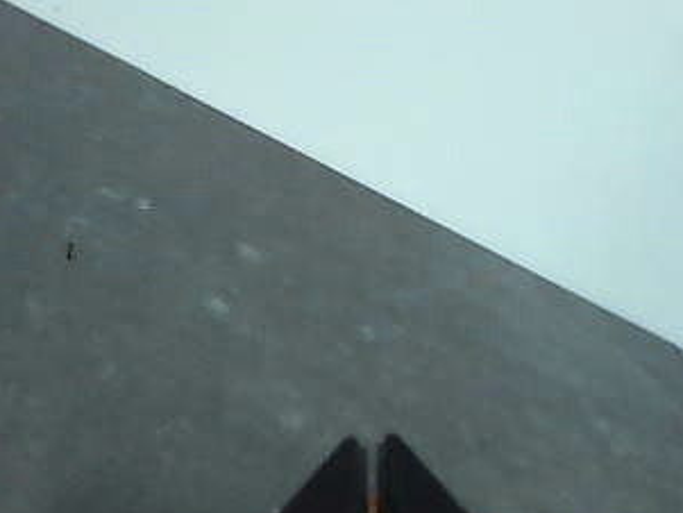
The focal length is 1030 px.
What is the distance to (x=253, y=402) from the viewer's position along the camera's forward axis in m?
0.479

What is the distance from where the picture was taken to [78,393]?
0.418 meters

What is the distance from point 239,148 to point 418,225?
0.161 m

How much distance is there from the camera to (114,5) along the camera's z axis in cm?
73.2

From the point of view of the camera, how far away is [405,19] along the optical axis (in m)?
0.752

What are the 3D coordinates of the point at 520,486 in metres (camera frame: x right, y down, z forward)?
(0.095, 0.122, 0.550)

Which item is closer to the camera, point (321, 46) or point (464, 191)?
point (321, 46)

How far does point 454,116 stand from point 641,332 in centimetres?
26.8

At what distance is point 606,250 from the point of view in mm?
864

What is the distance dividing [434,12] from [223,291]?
310 millimetres

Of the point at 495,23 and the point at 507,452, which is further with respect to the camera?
the point at 495,23

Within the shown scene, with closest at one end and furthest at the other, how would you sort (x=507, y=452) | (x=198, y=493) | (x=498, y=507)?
1. (x=198, y=493)
2. (x=498, y=507)
3. (x=507, y=452)

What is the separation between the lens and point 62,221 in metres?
0.521

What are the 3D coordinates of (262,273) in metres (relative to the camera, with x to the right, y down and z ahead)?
(-0.045, 0.010, 0.591)

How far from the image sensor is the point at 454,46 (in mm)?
765

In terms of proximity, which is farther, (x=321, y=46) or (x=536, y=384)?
(x=321, y=46)

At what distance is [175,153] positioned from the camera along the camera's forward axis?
0.667 metres

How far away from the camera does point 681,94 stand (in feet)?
2.614

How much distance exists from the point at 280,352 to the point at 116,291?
89 mm

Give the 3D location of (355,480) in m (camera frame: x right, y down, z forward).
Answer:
(0.002, 0.024, 0.114)

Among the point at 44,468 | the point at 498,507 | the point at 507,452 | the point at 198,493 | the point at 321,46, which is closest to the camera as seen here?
the point at 44,468

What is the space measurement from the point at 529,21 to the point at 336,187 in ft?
0.627

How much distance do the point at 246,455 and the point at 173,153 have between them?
0.909 feet
